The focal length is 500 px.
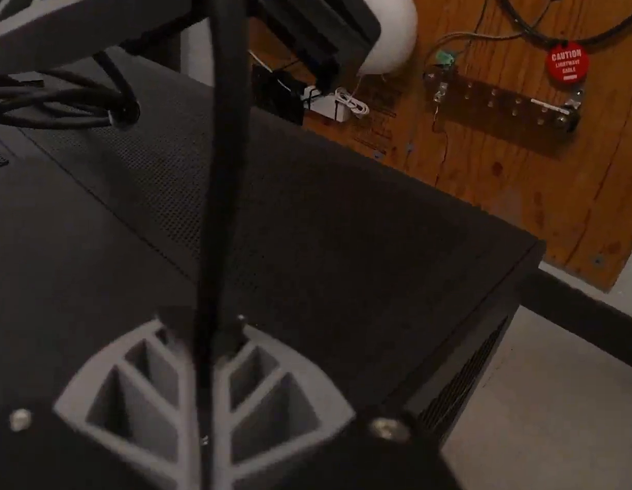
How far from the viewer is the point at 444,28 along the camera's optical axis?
1.098m

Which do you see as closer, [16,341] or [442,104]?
[16,341]

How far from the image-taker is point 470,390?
12.53 inches

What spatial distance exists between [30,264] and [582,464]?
1045mm

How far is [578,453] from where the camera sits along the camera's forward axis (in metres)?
0.967

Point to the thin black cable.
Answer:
(228,135)

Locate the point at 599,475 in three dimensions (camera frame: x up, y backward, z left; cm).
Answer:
(-41.7, -93.2, -51.9)

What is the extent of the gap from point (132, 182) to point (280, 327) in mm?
123

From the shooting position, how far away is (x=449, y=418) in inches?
11.74

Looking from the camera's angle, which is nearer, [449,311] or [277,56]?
[449,311]

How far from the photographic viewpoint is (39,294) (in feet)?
0.587

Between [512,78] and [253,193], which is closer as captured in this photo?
[253,193]

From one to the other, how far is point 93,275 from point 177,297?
0.037 m

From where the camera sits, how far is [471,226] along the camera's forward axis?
270 mm

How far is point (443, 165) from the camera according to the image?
1.254m

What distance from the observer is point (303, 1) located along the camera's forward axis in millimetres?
136

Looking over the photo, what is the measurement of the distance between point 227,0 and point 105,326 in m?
0.137

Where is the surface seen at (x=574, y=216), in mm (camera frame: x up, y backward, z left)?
(56, -1121, -550)
